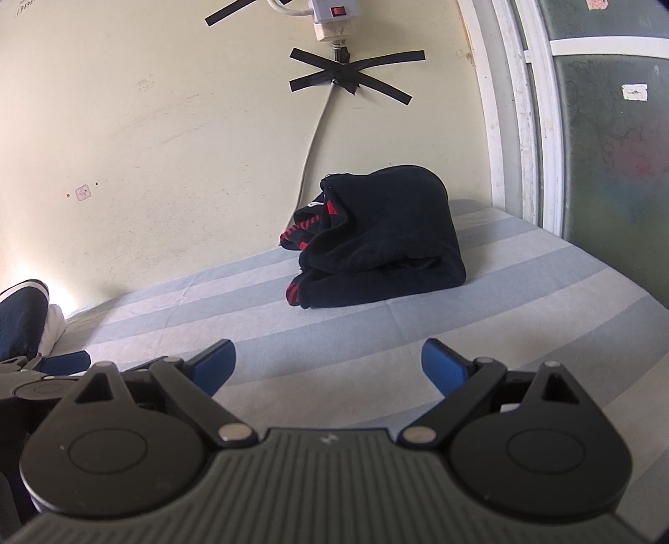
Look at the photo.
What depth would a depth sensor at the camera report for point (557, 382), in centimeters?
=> The camera is 6.9 cm from point (557, 382).
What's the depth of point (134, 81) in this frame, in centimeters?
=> Somewhere near 35.9 cm.
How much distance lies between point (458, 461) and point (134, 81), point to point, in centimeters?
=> Best guess: 57.5 cm.
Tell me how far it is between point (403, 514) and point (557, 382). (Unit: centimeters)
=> Around 6.5 cm.
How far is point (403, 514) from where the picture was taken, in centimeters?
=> 3.6 cm, roughly.
